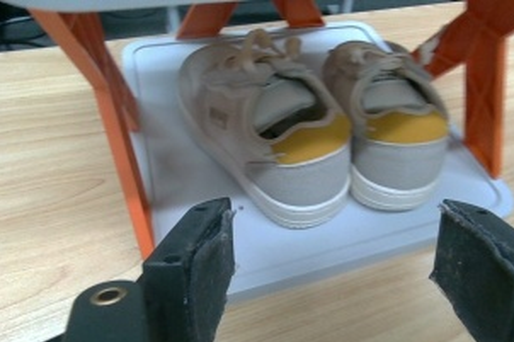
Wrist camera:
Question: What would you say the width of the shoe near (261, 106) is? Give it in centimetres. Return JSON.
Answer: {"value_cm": 7.8}

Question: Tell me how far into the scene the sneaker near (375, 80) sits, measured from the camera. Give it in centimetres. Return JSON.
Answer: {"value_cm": 21.8}

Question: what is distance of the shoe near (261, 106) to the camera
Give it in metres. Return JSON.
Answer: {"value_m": 0.206}

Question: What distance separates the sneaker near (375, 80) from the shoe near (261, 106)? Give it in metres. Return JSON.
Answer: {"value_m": 0.070}

